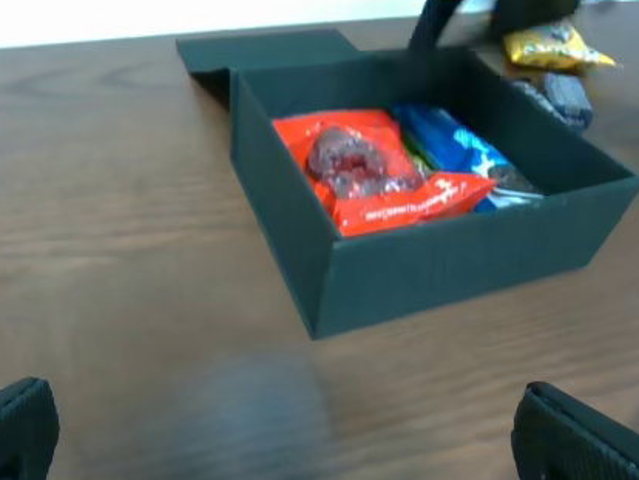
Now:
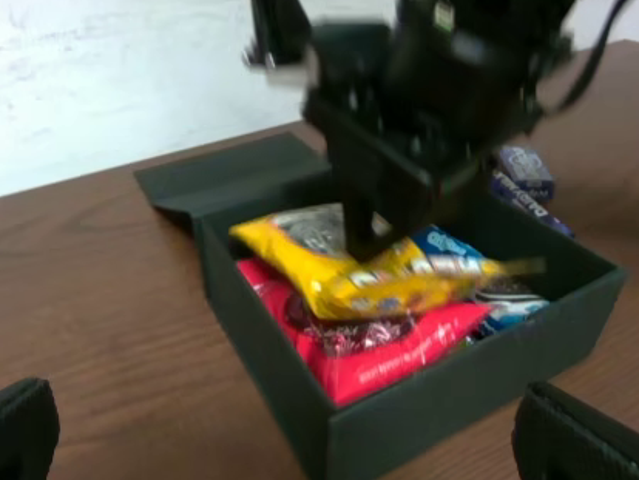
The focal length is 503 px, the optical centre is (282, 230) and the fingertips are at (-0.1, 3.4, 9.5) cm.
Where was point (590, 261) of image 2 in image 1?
[606, 166]
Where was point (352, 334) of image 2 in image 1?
[365, 182]
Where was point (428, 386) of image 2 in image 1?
[429, 240]
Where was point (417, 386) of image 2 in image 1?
[420, 235]
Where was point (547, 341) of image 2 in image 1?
[550, 231]
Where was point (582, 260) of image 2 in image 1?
[598, 163]
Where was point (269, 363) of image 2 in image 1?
[282, 207]
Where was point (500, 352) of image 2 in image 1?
[503, 226]
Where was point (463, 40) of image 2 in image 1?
out of view
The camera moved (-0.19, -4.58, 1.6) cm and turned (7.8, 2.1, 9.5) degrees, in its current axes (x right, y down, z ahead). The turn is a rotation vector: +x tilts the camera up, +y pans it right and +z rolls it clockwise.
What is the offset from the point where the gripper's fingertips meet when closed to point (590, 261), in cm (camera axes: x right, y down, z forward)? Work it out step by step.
In image 1: (606, 166)
Lens distortion: small
Corrected for the turn = (606, 166) rotated by (-7.8, -2.1, -9.5) degrees = (567, 186)
Disparity in y = 186 − 261 = -75 px
Pixels from centre = 186 − 230 = -44 px
Depth = (focal length × move down − pixels from centre × move ahead) / disparity = (503 × (-4.58) − (-44) × 1.6) / (-75) = (-2303.74 − (-70.4)) / (-75) = -2233.34 / (-75) = 29.8 cm
Right of the camera ≈ 18.5 cm
Down from the camera ≈ 1.9 cm
From the fingertips = (right, down, depth) − fingertips = (18.5, 1.9, 29.8) − (-0.1, 3.4, 9.5) = (18.6, -1.5, 20.3) cm
Between the fingers? no
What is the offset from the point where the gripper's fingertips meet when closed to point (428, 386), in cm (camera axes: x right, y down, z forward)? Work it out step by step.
In image 1: (429, 240)
Lens distortion: small
Corrected for the turn = (429, 240) rotated by (-7.8, -2.1, -9.5) degrees = (416, 285)
Disparity in y = 285 − 386 = -101 px
Pixels from centre = 285 − 230 = 55 px
Depth = (focal length × move down − pixels from centre × move ahead) / disparity = (503 × (-4.58) − 55 × 1.6) / (-101) = (-2303.74 − 88) / (-101) = -2391.74 / (-101) = 23.7 cm
Right of the camera = (x − centre x) × depth / focal length = (428 − 282) × 23.7 / 503 = 6.9 cm
Down from the camera = (y − centre y) × depth / focal length = (386 − 230) × 23.7 / 503 = 7.4 cm
From the fingertips = (right, down, depth) − fingertips = (6.9, 7.4, 23.7) − (-0.1, 3.4, 9.5) = (7.0, 4.0, 14.2) cm
Between the fingers? no
